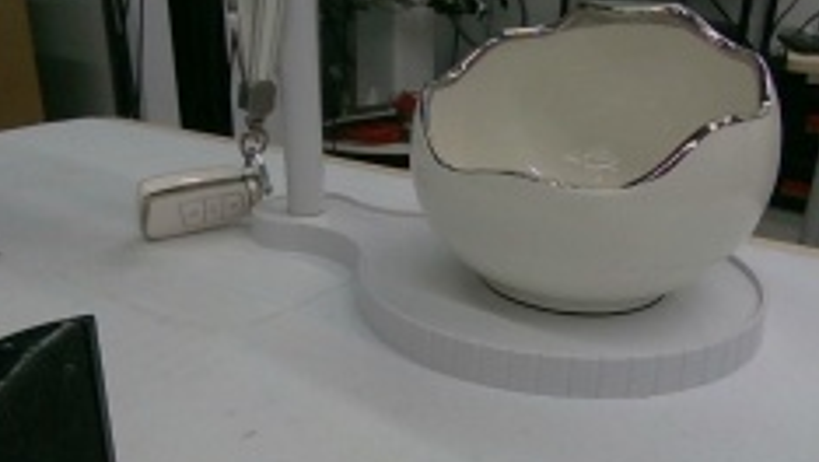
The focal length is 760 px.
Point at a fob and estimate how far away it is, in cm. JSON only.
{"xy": [201, 201], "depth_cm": 40.6}
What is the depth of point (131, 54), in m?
1.57
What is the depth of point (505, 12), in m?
2.65
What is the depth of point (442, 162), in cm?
26.2
